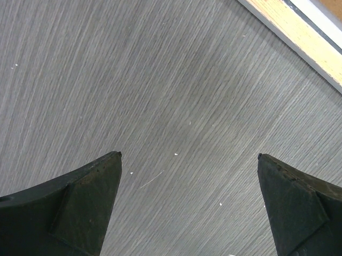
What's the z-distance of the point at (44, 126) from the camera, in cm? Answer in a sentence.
The camera is separated from the point at (44, 126) by 26.3 centimeters.
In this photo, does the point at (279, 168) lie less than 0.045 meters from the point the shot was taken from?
No.
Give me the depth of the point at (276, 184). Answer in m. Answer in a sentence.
The distance between the lens and the point at (276, 184) is 0.111 meters.
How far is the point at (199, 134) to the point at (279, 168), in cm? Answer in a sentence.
A straight line from the point at (199, 134) to the point at (279, 168) would be 12.1 centimeters long.
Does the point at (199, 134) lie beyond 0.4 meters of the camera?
No.
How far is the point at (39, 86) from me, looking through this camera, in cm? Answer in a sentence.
The point at (39, 86) lies at roughly 25.1 centimeters from the camera.
